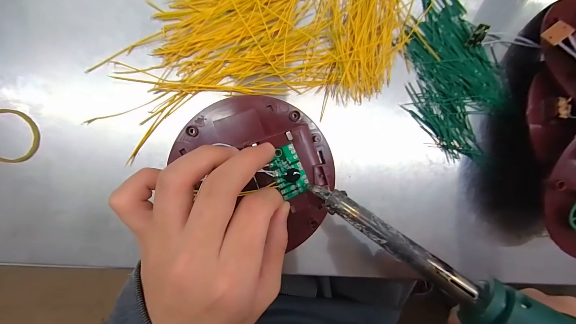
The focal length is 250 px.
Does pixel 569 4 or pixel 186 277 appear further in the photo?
pixel 569 4

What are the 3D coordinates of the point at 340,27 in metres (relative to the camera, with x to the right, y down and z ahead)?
(0.039, -0.098, 0.185)

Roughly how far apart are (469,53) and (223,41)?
0.196 m

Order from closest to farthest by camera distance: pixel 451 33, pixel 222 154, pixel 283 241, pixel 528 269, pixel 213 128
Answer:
pixel 222 154 < pixel 283 241 < pixel 213 128 < pixel 451 33 < pixel 528 269

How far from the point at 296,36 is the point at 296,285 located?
0.283m

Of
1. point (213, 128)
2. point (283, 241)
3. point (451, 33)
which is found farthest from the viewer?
point (451, 33)

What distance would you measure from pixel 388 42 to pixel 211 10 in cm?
13.3

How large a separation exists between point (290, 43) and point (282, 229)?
0.429 ft

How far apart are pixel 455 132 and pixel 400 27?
0.323 feet

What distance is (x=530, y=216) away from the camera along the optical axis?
0.218 m

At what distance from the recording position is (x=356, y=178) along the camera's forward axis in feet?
0.684

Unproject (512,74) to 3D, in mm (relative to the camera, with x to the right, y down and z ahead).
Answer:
(208, -81, 234)

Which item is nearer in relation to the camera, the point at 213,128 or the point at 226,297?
the point at 226,297

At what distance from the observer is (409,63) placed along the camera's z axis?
0.668 feet

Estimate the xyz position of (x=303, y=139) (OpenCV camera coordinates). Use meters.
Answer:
(0.011, -0.016, 0.178)

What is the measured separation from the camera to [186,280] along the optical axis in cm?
11.7

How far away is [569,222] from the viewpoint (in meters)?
0.190

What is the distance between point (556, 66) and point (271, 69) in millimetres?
223

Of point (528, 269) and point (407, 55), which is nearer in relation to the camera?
point (407, 55)

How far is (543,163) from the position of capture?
0.194 meters

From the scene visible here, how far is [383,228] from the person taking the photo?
0.137 metres

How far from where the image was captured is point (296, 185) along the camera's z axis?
17.8cm

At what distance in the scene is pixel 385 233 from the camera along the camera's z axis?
13.6 centimetres
